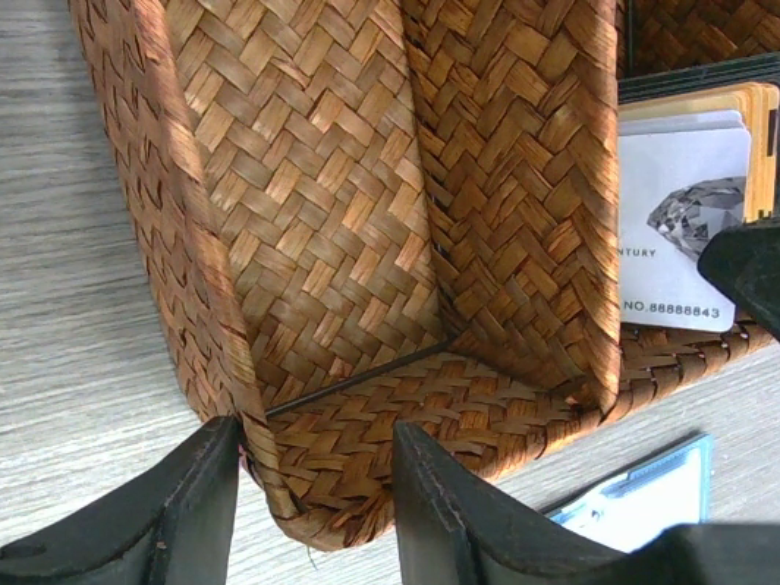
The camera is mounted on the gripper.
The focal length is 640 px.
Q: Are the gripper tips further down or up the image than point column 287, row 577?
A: up
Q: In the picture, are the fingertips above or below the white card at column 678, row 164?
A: below
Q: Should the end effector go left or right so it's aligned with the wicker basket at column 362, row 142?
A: right
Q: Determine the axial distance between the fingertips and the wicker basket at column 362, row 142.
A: 9.8 centimetres
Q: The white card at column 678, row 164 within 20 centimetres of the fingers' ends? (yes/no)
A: yes
